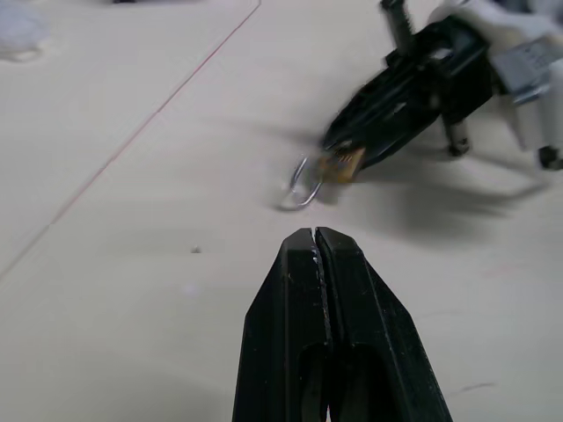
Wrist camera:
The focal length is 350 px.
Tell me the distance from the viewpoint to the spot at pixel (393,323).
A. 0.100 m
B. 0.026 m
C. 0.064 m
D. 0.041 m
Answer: C. 0.064 m
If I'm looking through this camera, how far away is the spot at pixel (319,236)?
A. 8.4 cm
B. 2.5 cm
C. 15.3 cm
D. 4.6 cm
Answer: A. 8.4 cm
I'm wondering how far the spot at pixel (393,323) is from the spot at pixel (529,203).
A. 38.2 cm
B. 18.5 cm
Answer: B. 18.5 cm
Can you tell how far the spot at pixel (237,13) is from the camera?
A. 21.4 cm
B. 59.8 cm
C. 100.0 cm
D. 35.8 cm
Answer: D. 35.8 cm
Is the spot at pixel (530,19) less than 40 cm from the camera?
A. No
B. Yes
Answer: B. Yes
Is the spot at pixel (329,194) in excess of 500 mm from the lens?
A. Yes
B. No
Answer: B. No
